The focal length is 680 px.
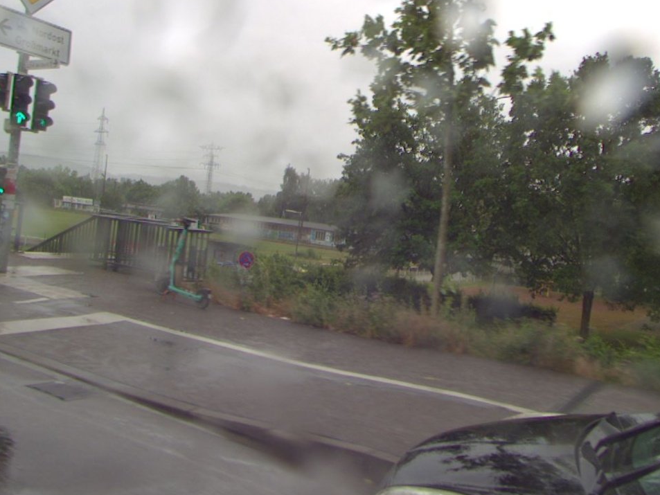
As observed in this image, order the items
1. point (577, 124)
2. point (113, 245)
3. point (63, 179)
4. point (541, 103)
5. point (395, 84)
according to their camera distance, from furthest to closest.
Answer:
1. point (577, 124)
2. point (113, 245)
3. point (63, 179)
4. point (395, 84)
5. point (541, 103)

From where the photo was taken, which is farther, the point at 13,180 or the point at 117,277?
the point at 117,277

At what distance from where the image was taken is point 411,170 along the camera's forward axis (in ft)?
118

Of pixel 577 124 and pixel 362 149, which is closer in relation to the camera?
pixel 577 124

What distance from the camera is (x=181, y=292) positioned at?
10.1 metres

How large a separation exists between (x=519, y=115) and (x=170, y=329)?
3225 centimetres

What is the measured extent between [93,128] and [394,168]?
25916 millimetres

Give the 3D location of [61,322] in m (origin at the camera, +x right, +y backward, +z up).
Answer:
(-3.16, -8.03, -0.85)

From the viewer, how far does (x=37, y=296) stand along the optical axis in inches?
371

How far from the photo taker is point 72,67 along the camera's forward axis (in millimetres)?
11739

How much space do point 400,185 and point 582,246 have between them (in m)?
10.1

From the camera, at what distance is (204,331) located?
838 centimetres

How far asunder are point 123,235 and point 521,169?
24353 millimetres

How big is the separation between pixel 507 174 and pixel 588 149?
15.2 feet

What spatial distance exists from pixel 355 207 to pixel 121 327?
103ft

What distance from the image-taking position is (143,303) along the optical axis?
984 cm

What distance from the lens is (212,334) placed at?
8.20 metres

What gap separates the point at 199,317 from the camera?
9323mm

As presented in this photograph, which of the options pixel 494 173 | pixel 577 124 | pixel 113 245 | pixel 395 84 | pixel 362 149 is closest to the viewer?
pixel 395 84

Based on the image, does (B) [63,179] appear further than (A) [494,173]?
No

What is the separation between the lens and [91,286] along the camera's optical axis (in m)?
11.0

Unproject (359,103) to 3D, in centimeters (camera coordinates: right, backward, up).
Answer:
(44, -1045, 213)

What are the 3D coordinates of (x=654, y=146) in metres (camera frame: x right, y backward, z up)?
(15.40, -32.54, 4.64)
